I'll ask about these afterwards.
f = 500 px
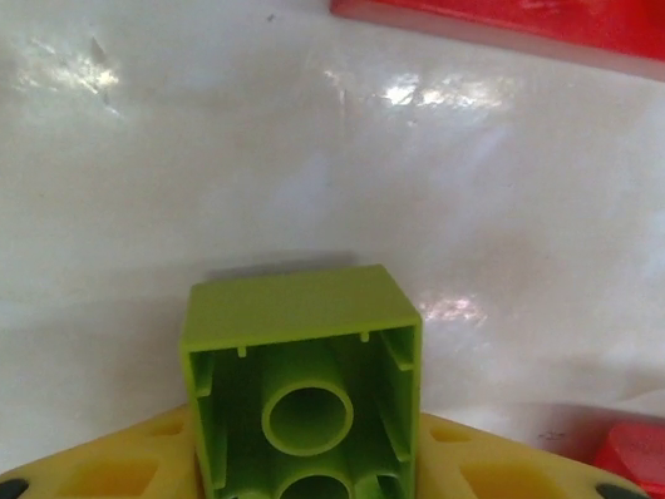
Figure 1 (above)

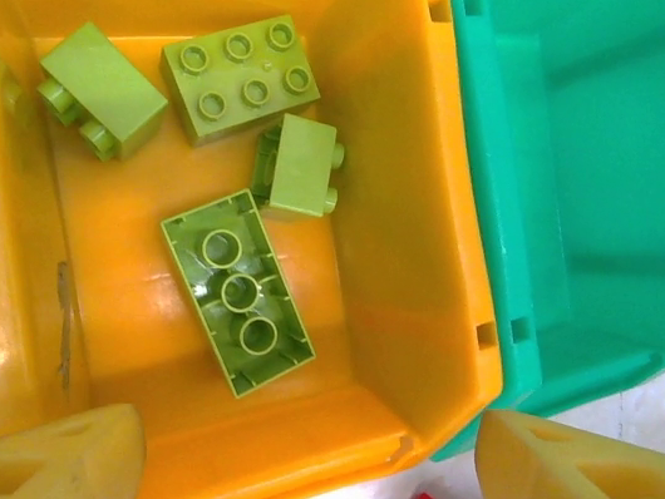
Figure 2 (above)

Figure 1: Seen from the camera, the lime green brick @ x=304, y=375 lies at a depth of 7.0 cm.
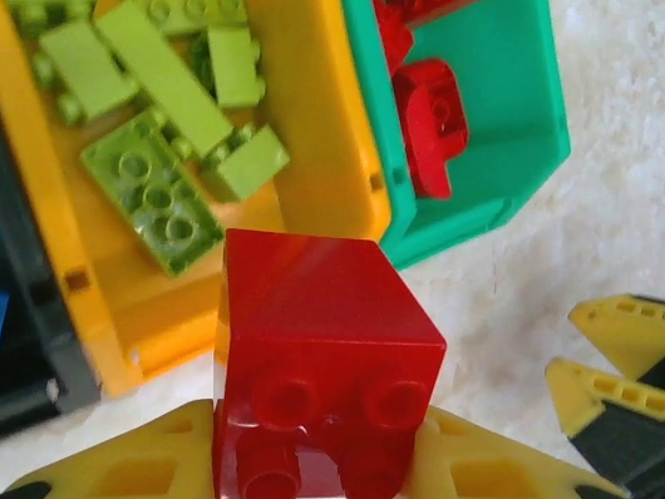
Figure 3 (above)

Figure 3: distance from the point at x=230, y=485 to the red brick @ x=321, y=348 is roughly 2.7 cm
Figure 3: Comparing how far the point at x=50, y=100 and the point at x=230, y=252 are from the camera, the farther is the point at x=50, y=100.
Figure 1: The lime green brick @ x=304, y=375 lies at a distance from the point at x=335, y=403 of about 1.0 cm.
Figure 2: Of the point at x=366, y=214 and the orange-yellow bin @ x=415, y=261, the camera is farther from the point at x=366, y=214.
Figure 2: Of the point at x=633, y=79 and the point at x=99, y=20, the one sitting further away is the point at x=633, y=79.
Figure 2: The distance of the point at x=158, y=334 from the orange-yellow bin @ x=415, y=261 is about 9.4 cm.
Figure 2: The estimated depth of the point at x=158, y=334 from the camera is 17.4 cm.
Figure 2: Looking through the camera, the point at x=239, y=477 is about 14.5 cm away.
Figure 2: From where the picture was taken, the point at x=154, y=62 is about 17.2 cm away.
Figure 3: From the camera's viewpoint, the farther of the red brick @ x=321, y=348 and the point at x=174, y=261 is the point at x=174, y=261.
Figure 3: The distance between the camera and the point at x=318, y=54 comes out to 19.0 cm.
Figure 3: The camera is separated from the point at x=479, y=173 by 30.2 cm.
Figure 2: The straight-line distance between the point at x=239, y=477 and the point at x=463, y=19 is 14.4 cm.
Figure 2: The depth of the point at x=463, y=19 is 13.3 cm.
